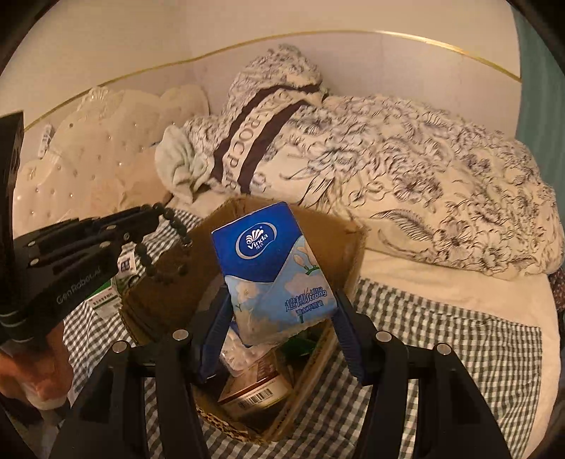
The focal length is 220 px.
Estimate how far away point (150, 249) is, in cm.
48.0
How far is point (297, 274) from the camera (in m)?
0.110
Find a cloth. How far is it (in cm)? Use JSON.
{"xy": [336, 407], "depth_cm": 22.7}
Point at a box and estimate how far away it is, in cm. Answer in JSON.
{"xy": [154, 309], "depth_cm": 25.6}
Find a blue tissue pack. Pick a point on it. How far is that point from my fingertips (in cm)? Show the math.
Where the fingertips would meet: at (284, 297), depth ≈ 12.9 cm
Blue tissue pack: at (277, 284), depth ≈ 10.8 cm
Forward = object depth - fingertip depth = 10.8 - 12.9 = -2.1 cm
Right of the fingertips ≈ -0.3 cm
Down from the fingertips ≈ -1.3 cm
Total distance = √(forward² + right² + down²) = √((-2.1)² + (-0.3)² + (-1.3)²) = 2.5 cm
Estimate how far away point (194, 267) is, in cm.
31.5
